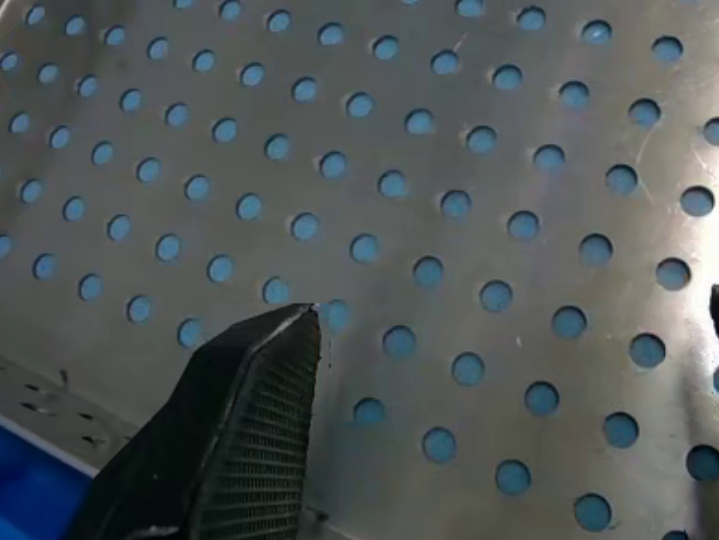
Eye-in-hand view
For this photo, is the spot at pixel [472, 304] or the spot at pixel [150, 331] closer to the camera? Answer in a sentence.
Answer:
The nearer to the camera, of the spot at pixel [472, 304] and the spot at pixel [150, 331], is the spot at pixel [472, 304].
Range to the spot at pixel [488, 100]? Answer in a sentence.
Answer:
In this image, the depth of the spot at pixel [488, 100] is roughly 158 millimeters.
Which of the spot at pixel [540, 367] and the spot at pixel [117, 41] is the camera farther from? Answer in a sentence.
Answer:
Comparing the spot at pixel [540, 367] with the spot at pixel [117, 41], the object at greater depth is the spot at pixel [117, 41].
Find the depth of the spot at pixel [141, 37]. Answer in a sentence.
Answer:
Looking through the camera, the spot at pixel [141, 37] is about 198 millimeters away.
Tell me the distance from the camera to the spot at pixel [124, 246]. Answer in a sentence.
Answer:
Seen from the camera, the spot at pixel [124, 246] lies at a depth of 182 millimeters.
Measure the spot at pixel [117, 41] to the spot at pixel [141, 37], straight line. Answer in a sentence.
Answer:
The spot at pixel [141, 37] lies at a distance from the spot at pixel [117, 41] of about 8 millimeters.
